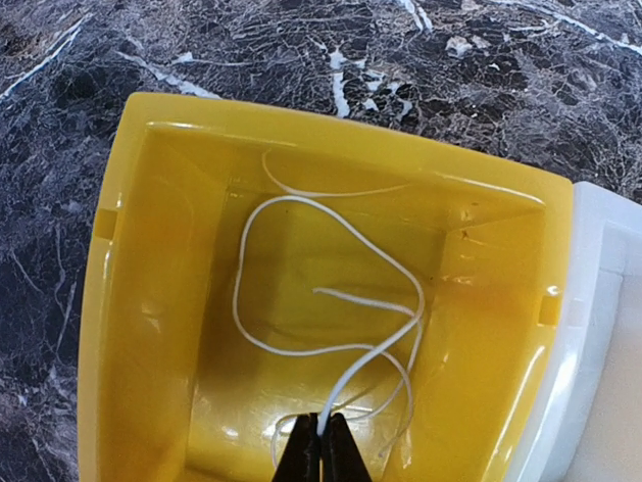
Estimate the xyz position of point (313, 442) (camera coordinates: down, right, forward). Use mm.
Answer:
(50, -2, 77)

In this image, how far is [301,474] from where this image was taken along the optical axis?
0.207 feet

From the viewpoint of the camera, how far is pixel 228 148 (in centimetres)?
8.3

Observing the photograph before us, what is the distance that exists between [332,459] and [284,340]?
81 millimetres

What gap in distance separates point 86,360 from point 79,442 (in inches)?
1.08

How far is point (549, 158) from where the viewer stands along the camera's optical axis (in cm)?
15.4

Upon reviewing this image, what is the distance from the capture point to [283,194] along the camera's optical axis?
14.5 cm

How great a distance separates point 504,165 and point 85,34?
0.780ft

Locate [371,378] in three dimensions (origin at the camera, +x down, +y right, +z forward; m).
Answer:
(0.061, 0.022, 0.147)

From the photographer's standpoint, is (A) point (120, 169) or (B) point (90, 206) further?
(B) point (90, 206)

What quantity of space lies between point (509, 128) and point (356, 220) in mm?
95

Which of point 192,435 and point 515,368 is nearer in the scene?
point 515,368

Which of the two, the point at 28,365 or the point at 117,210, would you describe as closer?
the point at 117,210

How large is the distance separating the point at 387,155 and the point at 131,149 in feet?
0.199

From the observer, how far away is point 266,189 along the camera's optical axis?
0.141 metres

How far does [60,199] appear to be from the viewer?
154 mm

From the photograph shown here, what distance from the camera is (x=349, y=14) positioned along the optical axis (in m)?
0.157

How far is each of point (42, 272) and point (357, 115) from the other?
0.621 feet

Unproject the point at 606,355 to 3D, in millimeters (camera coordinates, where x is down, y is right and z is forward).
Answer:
(65, 164, 147)

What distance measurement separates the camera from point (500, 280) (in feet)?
0.307

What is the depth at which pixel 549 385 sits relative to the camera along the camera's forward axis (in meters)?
0.073
